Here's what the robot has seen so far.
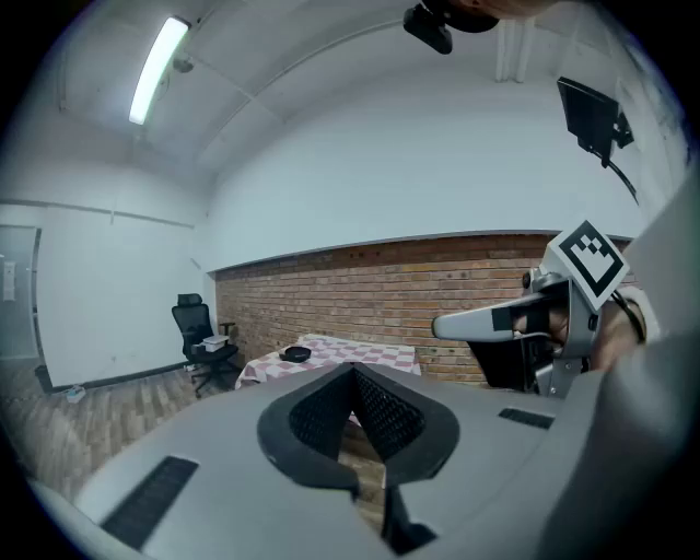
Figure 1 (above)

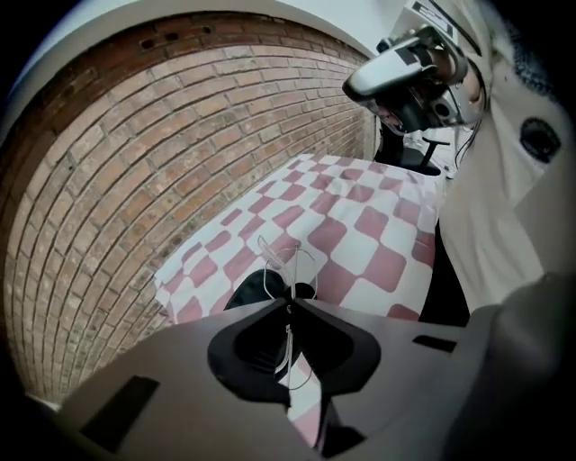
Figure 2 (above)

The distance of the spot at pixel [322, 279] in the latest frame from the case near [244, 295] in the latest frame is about 6 inches.
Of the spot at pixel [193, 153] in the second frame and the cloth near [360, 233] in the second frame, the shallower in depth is the cloth near [360, 233] in the second frame.
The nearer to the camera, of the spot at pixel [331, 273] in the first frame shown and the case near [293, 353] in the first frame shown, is the case near [293, 353] in the first frame shown.
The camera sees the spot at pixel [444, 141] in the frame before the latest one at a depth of 31 inches.
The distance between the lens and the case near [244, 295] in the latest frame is 9 inches.
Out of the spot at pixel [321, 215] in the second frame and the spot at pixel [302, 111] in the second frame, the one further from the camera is the spot at pixel [302, 111] in the second frame.
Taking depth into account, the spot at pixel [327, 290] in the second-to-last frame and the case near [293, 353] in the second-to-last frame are 22 inches apart.
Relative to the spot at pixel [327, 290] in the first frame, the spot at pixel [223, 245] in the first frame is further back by 19 inches.
